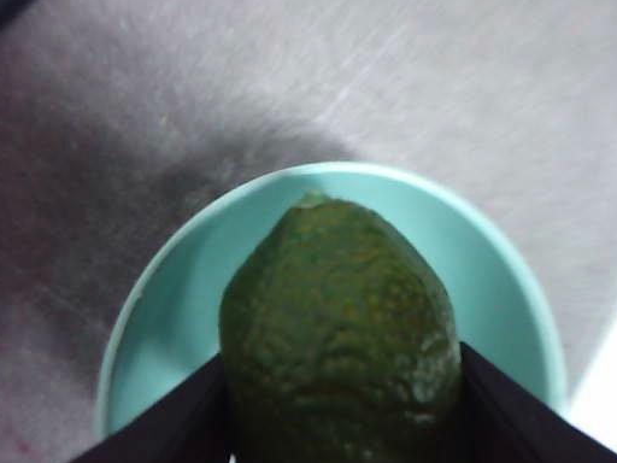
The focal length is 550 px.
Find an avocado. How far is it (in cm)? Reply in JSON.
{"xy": [338, 341], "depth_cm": 8.4}
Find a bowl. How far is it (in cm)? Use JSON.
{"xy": [164, 335], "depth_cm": 14.9}
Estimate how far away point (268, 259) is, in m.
0.099
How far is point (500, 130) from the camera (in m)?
0.229
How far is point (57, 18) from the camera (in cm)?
18.4
